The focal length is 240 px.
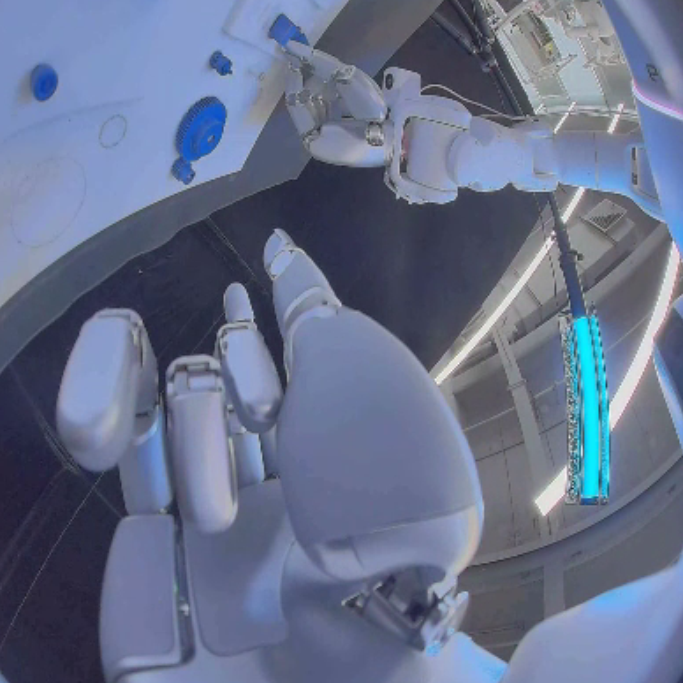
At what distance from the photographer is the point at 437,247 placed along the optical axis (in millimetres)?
903

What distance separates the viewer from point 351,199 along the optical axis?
2.708 ft

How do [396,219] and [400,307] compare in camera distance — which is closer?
[396,219]

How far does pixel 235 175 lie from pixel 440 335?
1.077m

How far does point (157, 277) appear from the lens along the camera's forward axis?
0.639 meters

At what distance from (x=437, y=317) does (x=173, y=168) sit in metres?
1.112

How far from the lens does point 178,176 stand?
18.5 cm

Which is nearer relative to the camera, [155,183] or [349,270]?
[155,183]

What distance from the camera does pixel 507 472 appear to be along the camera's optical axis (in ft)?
6.404

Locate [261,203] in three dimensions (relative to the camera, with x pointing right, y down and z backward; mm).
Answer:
(-311, -447, -851)

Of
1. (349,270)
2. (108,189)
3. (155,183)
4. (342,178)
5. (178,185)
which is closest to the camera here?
(108,189)

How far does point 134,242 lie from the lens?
0.664 feet

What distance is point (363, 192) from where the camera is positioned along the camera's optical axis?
31.77 inches

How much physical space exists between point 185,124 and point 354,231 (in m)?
0.792

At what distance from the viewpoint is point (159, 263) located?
656 mm

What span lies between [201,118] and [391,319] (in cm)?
102.6

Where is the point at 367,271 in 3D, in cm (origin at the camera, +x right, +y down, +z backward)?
(11.0, -23.3, -98.7)

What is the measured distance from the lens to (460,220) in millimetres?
835

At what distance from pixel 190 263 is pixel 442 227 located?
98.7 centimetres

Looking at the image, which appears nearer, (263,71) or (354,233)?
(263,71)

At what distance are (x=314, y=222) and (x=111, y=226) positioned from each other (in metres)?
0.796

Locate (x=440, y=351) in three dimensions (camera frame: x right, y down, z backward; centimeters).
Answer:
(51.9, 4.1, -119.5)

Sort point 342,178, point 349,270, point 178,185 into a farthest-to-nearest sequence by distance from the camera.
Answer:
point 349,270, point 342,178, point 178,185
